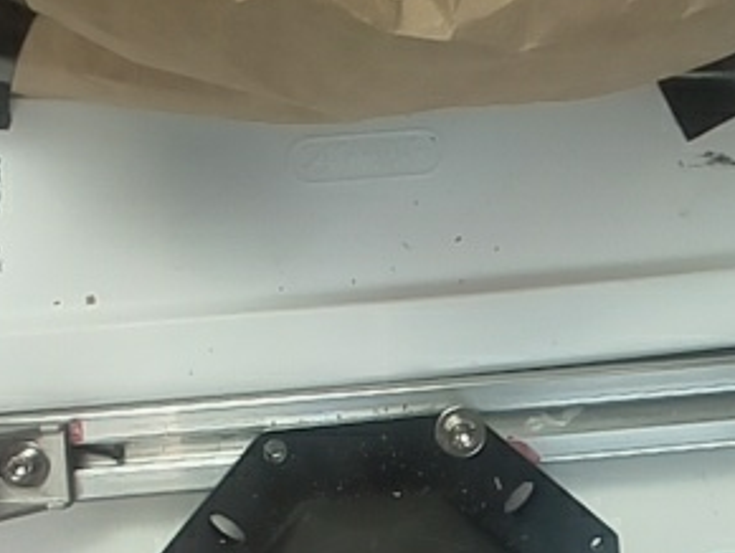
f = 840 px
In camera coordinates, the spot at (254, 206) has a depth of 25.6 cm.
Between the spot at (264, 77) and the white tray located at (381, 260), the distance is 10.5 cm.
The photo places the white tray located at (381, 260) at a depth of 25.8 cm.
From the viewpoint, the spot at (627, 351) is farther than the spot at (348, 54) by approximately 11.4 cm.
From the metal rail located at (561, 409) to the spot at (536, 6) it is 15.4 cm.
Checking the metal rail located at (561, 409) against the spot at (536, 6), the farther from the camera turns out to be the metal rail located at (561, 409).
